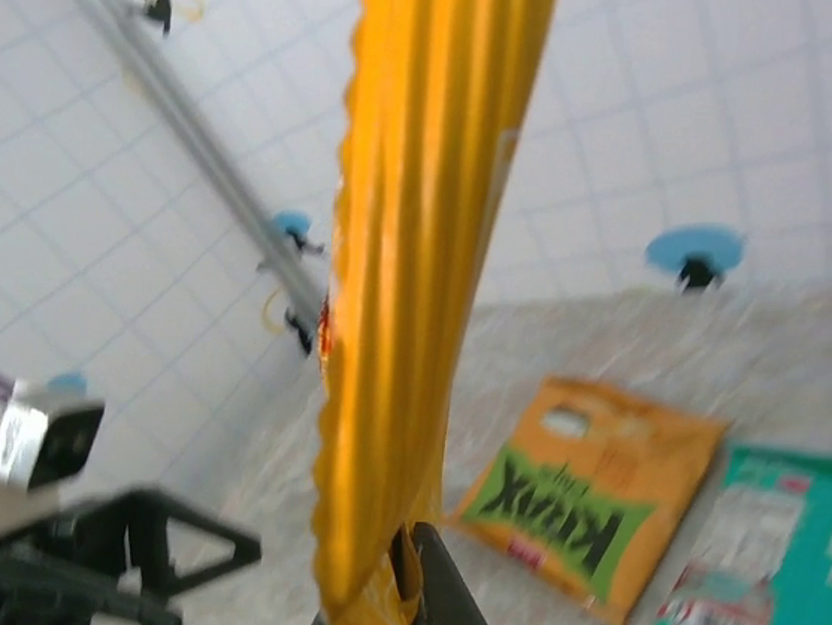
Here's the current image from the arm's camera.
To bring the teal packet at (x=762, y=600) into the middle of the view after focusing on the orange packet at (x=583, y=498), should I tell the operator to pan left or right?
right
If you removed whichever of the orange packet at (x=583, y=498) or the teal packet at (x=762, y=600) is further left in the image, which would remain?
the teal packet
